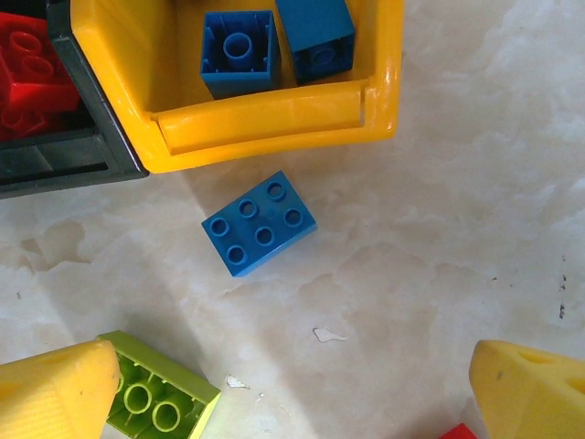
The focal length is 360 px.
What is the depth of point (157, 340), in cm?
19.1
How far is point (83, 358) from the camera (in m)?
0.079
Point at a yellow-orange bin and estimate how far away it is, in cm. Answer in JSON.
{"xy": [141, 45], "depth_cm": 16.3}
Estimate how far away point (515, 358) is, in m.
0.079
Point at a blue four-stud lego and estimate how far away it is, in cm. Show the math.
Location: (320, 29)
Edge pixels: (288, 42), (353, 25)
Size in pixels = √((353 − 288)² + (42 − 25)²) = 67 px
True size ≈ 3.1 cm
Distance from the camera = focal length × true size / size in pixels = 360 × 3.1 / 67 = 16.7 cm
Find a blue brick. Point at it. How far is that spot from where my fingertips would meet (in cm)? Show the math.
Where the fingertips would meet: pixel (295, 359), depth ≈ 9.3 cm
Blue brick: pixel (269, 219), depth ≈ 17.4 cm
Forward = object depth − fingertip depth = 17.4 − 9.3 = 8.1 cm
Right of the fingertips ≈ -1.2 cm
Down from the fingertips ≈ -3.7 cm
Total distance = √(forward² + right² + down²) = √(8.1² + (-1.2)² + (-3.7)²) = 9.0 cm
